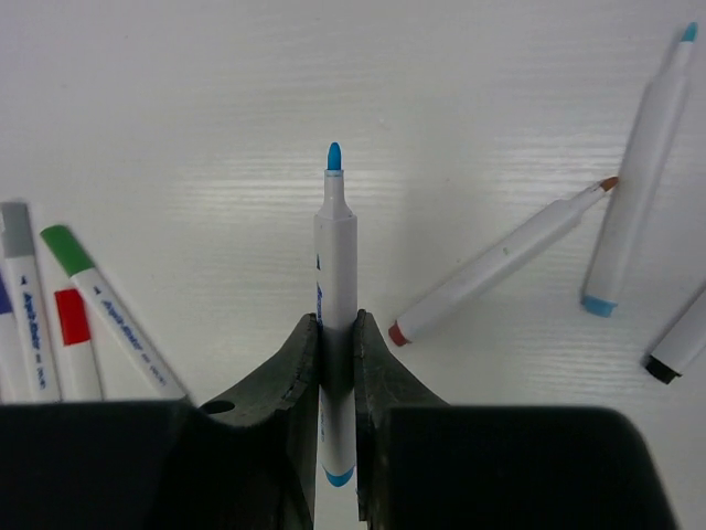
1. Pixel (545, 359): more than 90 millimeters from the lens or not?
Yes
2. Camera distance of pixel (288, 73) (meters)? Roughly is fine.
0.20 meters
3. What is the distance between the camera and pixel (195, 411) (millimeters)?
41 millimeters
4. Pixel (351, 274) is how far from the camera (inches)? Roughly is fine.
5 inches
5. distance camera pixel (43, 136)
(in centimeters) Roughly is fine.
23 centimeters
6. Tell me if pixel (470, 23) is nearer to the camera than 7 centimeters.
No
